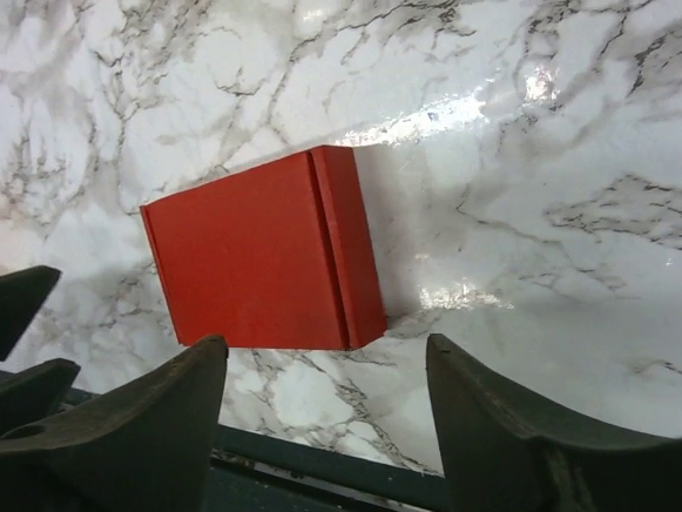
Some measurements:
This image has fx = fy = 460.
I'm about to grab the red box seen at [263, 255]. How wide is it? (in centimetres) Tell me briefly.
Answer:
The red box seen at [263, 255]: about 7.8 centimeters.
